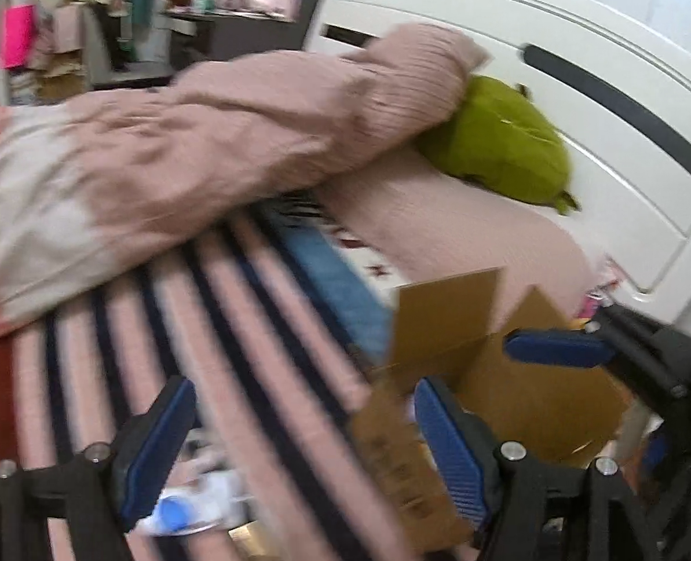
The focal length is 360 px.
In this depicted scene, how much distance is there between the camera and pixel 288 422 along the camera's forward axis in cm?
32.6

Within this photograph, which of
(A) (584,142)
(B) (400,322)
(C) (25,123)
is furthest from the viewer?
(A) (584,142)

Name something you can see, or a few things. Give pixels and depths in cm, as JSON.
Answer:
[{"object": "green plush", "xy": [498, 149], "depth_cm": 57.7}, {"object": "rumpled pink duvet", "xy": [192, 149], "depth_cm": 39.7}, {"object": "striped bedspread", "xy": [76, 357], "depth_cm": 30.1}]

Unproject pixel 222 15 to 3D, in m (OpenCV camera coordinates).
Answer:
(-0.424, -0.994, 0.990)

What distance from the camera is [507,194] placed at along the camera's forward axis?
62.7 centimetres

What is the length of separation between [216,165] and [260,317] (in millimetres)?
197

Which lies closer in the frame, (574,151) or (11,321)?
(11,321)

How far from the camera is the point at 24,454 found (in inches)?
7.89

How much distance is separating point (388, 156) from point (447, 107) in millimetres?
150

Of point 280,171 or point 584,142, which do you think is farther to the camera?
point 584,142

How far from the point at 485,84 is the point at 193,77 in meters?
0.573

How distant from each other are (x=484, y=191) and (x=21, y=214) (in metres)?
0.744

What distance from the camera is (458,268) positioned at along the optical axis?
47.4 centimetres

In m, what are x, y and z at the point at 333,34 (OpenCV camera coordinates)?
(-0.019, -0.904, 1.081)

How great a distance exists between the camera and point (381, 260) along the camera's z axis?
54.6 cm

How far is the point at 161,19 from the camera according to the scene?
175.5 centimetres

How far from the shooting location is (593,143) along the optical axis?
1.879 feet

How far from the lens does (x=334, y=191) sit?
1.952 feet
